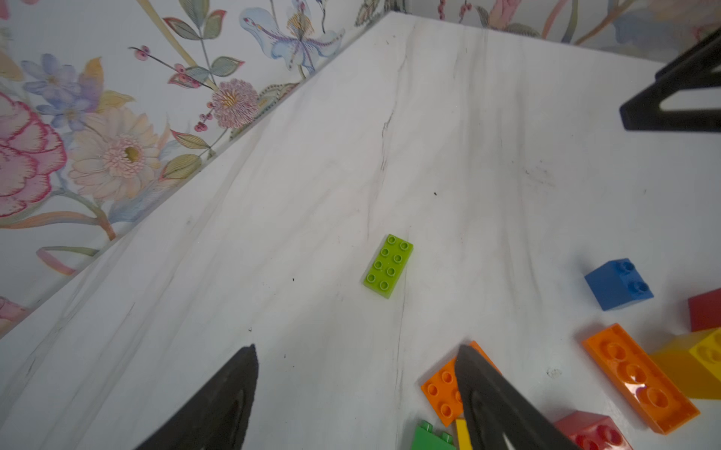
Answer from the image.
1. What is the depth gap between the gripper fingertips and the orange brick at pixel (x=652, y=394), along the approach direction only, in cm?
5.1 cm.
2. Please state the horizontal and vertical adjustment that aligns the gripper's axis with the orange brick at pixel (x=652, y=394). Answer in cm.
It's 22.1 cm to the right and 10.8 cm down in the gripper's frame.
